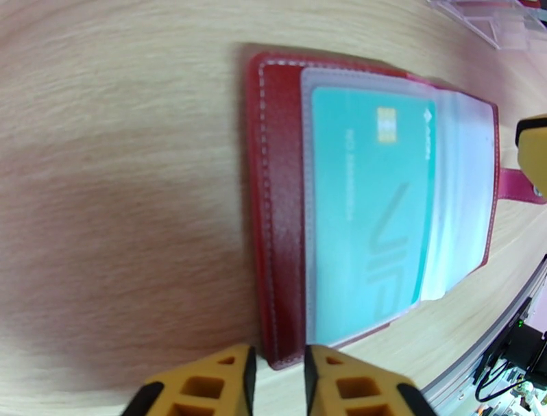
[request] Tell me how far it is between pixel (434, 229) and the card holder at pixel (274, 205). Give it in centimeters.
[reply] They're about 7.5 centimetres apart.
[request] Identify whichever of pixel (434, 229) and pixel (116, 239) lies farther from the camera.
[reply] Farther: pixel (434, 229)
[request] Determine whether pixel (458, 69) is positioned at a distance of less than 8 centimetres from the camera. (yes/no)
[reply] No
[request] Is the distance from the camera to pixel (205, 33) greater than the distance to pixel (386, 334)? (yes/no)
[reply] No
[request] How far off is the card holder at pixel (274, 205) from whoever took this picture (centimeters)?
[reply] About 7.7 centimetres.
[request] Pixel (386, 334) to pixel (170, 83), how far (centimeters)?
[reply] Estimated: 13.9 centimetres.
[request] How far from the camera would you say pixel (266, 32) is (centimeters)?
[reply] Pixel (266, 32) sits about 7.2 centimetres away.
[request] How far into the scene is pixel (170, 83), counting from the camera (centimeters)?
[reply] It's 6.5 centimetres away.
